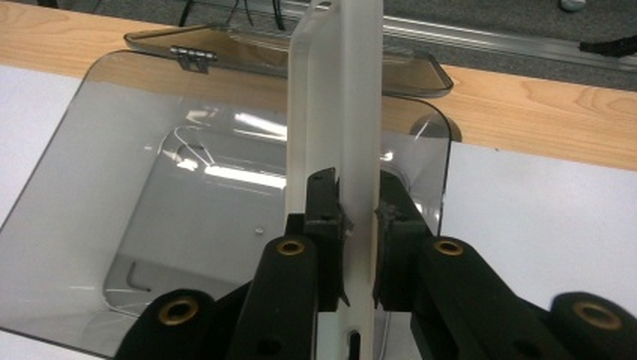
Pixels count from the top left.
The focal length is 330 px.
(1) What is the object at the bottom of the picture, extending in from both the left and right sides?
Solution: A black robotic gripper.
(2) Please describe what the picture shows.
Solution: A black two-fingered gripper holds a white, tray-like object upright above a transparent, smoky-tinted container with an open hinged lid, which rests on a white and wood-coloured surface.
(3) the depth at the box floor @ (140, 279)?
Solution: 25.9 cm.
